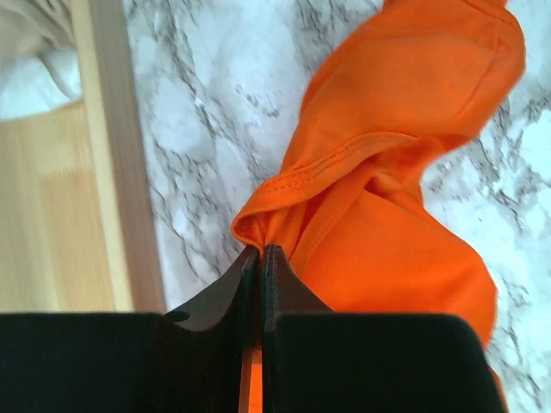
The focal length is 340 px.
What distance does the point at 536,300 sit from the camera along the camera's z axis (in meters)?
0.280

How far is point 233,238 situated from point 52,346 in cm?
26.3

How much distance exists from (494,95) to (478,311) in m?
0.146

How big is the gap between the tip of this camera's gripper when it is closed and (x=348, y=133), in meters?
0.072

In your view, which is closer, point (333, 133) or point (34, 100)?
point (333, 133)

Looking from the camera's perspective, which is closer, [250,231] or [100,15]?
[250,231]

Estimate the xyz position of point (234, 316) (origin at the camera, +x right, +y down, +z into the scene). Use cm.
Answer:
(-1.0, 2.3, 7.4)

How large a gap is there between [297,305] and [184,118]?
9.86 inches

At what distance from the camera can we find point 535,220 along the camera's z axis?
0.277m

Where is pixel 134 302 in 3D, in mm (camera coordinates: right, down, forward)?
(-107, 68, 249)

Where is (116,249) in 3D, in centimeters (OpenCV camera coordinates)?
(-11.9, 2.8, 24.6)

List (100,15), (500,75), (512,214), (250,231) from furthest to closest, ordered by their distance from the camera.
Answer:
(512,214) > (100,15) > (500,75) > (250,231)

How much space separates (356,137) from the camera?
0.167 m

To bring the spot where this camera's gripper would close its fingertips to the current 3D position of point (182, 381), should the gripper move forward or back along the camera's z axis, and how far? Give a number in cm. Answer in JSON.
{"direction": "back", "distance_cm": 10.9}

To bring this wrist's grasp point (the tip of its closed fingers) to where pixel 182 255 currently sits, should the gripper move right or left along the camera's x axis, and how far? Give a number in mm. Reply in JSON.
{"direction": "left", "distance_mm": 77}

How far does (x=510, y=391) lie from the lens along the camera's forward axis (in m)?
0.284

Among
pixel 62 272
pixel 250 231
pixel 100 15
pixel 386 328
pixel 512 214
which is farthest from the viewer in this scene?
pixel 62 272

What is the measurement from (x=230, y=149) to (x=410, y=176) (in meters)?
0.147

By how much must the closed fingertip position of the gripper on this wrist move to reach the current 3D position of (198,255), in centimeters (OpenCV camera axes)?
(-6.3, 2.0, 14.7)

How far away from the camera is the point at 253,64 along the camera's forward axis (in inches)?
11.28

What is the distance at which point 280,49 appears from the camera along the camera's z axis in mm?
285

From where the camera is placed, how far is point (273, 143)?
288 millimetres

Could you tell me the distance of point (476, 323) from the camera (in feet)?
0.761

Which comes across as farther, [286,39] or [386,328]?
[286,39]

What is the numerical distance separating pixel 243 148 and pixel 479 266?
0.201 metres

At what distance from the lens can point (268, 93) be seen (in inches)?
11.29

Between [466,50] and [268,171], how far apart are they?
0.166m
